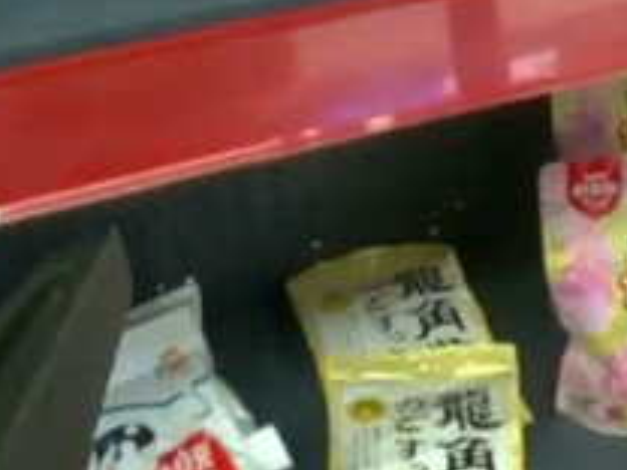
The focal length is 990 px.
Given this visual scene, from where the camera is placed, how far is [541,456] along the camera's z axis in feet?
2.111

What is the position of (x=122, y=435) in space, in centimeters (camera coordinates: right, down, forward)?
(-11.9, 12.7, 63.1)

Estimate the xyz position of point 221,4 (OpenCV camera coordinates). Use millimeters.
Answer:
(-25, -64, 290)

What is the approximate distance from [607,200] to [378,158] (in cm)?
20.0

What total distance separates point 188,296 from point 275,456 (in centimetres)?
15.3

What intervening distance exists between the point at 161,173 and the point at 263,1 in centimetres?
5.7

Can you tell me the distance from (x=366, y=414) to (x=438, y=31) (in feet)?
1.306

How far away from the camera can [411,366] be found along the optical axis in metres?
0.683

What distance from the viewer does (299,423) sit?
67.7 cm

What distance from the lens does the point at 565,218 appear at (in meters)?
0.576

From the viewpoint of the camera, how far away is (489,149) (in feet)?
2.445

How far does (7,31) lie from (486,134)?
1.630 feet

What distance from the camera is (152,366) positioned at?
26.31 inches

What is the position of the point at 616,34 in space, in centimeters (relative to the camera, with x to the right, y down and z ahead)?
(9.7, -6.4, 31.4)

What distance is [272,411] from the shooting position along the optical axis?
2.262 feet

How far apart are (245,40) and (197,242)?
445 millimetres

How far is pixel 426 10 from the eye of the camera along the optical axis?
298 millimetres

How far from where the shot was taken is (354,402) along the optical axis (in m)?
0.664
